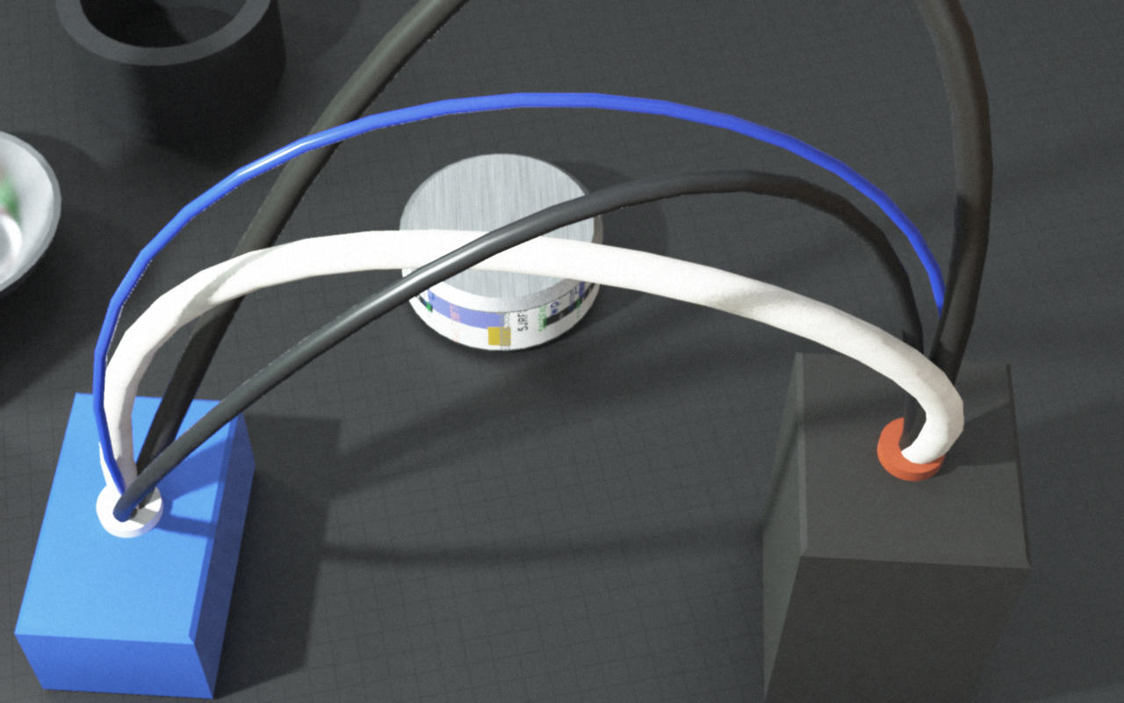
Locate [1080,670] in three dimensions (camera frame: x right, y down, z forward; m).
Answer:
(0.193, 0.119, 0.674)

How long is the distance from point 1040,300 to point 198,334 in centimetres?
36.9

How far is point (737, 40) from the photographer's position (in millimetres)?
862

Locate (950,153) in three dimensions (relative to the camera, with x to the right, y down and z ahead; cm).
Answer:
(17.7, -9.0, 82.2)

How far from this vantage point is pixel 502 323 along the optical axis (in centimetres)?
73.5

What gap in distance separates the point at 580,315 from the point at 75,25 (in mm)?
259

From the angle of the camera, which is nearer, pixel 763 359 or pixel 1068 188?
pixel 763 359

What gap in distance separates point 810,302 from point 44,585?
0.970 feet

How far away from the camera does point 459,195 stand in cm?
75.8

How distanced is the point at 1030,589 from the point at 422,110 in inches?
13.43

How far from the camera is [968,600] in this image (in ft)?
1.936

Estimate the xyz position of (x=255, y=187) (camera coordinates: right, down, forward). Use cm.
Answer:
(-13.7, -7.3, 80.5)

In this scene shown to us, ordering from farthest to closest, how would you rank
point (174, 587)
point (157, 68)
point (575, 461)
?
point (157, 68), point (575, 461), point (174, 587)

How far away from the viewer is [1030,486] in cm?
72.0

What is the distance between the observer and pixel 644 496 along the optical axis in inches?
28.15

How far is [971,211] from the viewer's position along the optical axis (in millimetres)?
491

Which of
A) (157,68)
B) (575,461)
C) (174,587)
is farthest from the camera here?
(157,68)

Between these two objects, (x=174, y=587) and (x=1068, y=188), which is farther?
(x=1068, y=188)

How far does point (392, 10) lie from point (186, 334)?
20.8cm

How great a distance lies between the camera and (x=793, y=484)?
1.982 ft

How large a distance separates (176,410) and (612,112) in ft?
0.967

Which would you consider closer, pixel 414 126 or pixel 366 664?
pixel 366 664

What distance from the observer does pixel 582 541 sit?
703 mm
